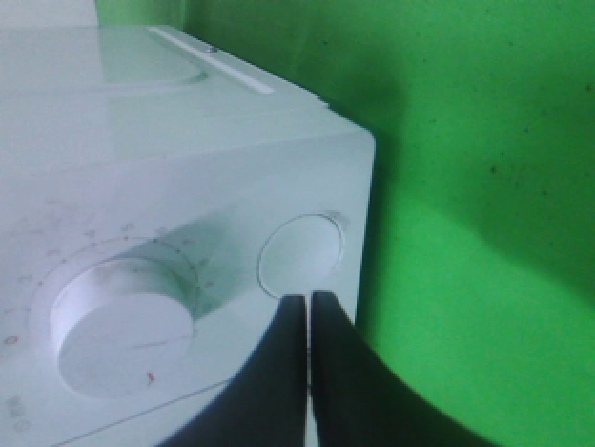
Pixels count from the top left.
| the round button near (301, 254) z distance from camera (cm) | 16 |
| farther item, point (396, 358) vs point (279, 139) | point (396, 358) |
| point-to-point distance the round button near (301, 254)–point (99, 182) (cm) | 7 |
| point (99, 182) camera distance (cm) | 12 |
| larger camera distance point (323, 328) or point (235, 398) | point (323, 328) |
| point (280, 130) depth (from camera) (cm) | 16 |
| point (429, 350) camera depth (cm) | 18 |
